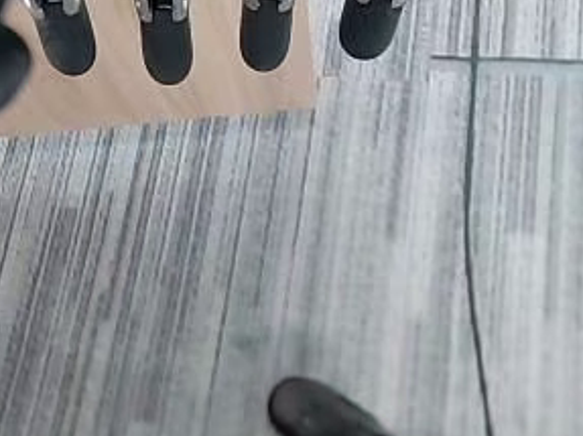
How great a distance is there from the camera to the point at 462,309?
65.8cm

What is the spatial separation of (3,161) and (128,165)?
0.156 m

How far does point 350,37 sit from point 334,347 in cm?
50.4

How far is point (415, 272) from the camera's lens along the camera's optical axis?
66.8 centimetres

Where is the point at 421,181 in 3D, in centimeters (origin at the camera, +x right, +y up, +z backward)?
(12.6, 3.8, -69.5)

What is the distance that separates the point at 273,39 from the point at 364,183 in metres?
0.506

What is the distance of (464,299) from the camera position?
66.1 centimetres

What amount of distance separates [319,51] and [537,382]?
1.284 feet

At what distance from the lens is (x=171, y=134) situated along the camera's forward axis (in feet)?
2.340

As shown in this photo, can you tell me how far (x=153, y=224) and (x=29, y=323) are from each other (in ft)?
0.567

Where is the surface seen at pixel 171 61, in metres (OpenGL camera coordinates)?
(-0.037, 0.050, -0.198)

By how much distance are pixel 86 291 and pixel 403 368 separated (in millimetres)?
325

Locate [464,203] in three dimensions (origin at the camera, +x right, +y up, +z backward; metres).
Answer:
(0.163, 0.015, -0.687)

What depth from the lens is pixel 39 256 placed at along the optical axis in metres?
0.674

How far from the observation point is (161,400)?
63.3 cm

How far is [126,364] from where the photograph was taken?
2.107 ft

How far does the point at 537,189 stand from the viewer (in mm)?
691

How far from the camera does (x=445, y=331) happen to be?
25.71 inches
